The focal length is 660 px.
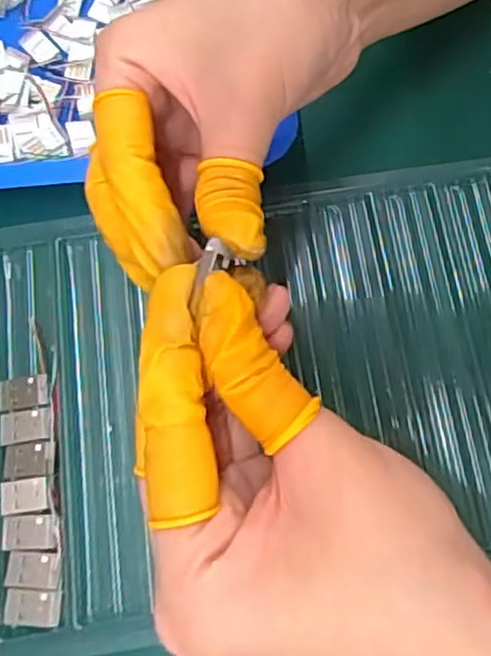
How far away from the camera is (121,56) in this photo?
19.5 centimetres

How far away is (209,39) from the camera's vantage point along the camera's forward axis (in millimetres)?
187

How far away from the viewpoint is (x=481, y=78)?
0.969ft

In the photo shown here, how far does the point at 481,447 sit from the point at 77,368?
0.558 feet

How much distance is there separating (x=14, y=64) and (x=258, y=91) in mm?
166

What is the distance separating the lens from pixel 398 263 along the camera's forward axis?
29.3 centimetres

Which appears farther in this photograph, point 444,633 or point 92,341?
point 92,341

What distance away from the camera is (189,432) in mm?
174

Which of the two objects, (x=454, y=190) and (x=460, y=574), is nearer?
(x=460, y=574)

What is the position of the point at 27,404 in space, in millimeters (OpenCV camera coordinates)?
(-87, 27, 281)

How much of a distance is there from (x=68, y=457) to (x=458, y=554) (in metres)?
0.162

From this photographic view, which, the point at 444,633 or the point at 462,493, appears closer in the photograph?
the point at 444,633

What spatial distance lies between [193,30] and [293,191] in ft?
0.367

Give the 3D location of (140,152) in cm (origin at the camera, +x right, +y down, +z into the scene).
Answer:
(-3.2, -5.4, 19.3)

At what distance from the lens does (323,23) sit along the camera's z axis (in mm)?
190

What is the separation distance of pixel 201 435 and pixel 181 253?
49 mm

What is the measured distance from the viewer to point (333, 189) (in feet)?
0.952

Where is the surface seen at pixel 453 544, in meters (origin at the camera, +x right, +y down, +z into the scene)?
(0.051, 0.050, 0.174)

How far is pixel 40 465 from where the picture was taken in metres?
0.276

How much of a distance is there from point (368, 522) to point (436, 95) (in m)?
0.214

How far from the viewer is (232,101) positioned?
0.190 m
